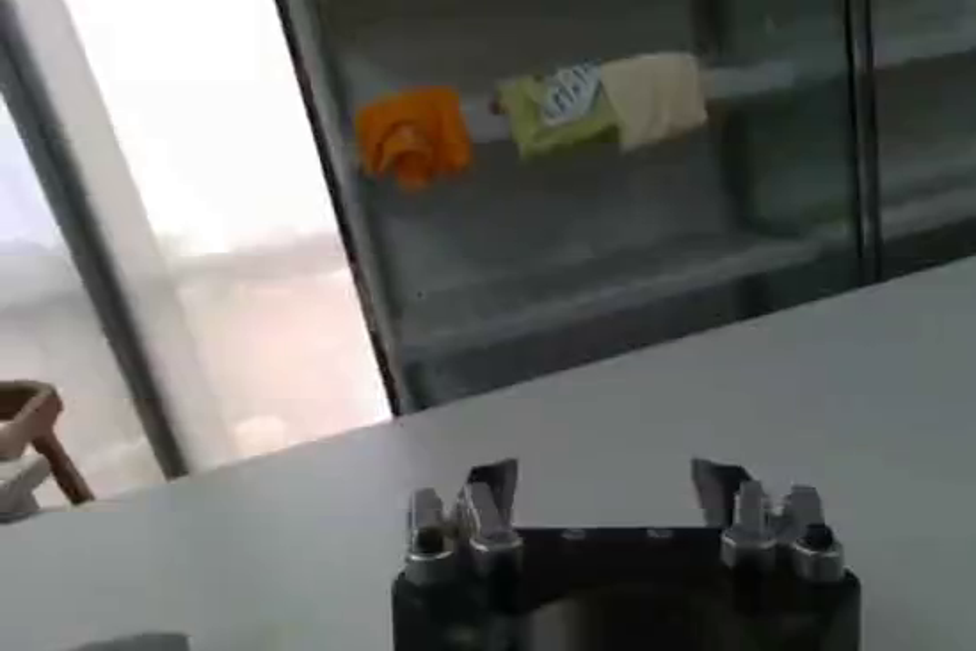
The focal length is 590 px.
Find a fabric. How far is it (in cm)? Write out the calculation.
Position in the image: (653, 91)
Edges: (644, 55), (669, 137)
Size in pixels = √((669 − 644)² + (137 − 55)²) = 86 px
Actual size ≈ 15.6 cm
Distance from the camera = focal length × actual size / size in pixels = 590 × 15.6 / 86 = 107.0 cm
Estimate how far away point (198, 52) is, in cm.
139.1
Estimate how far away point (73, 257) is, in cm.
143.1
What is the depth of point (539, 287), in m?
1.308
